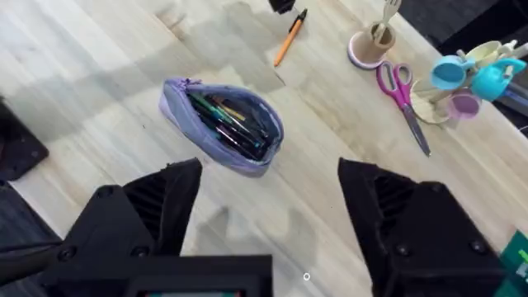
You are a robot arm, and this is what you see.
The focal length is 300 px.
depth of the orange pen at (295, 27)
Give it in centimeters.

60.1 cm

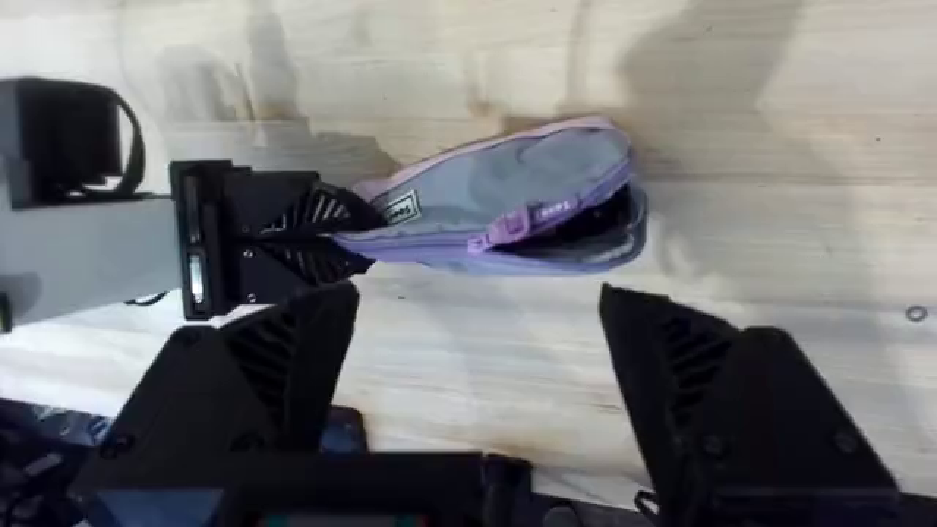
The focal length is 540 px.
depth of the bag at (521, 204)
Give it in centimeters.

30.7 cm

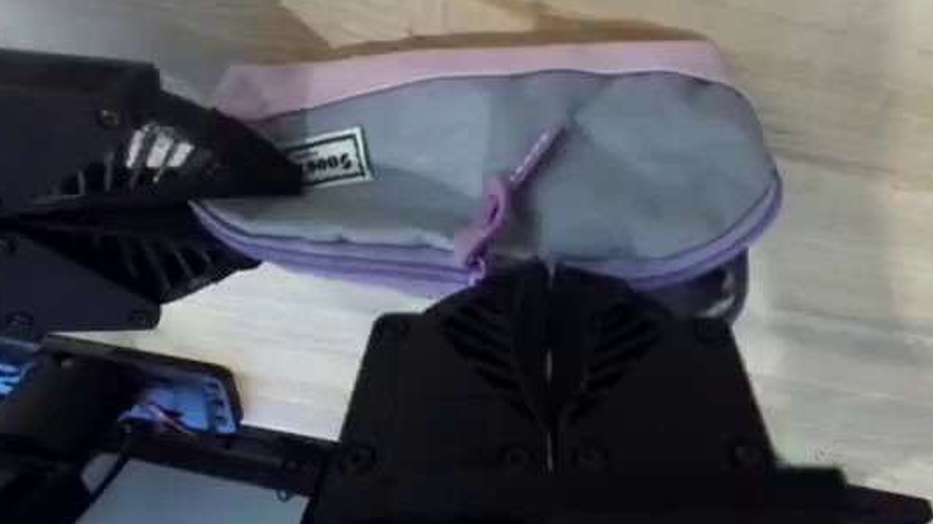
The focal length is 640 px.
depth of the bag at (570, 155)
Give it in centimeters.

22.3 cm

